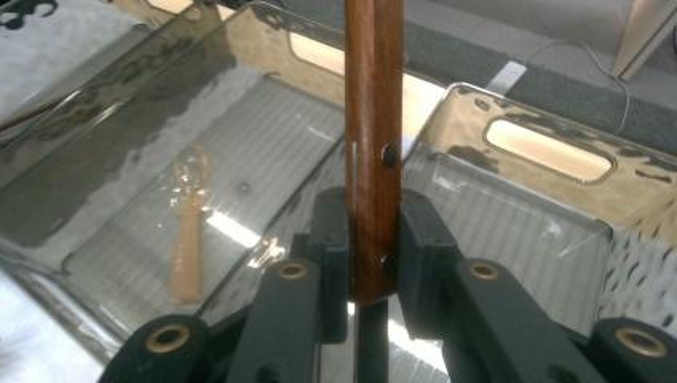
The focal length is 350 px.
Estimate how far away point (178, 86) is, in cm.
28.1
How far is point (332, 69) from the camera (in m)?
0.316
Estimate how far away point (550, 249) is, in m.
0.257
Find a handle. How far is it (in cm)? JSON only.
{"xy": [184, 283], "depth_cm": 24.7}
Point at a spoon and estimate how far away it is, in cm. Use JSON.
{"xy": [190, 165], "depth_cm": 30.0}
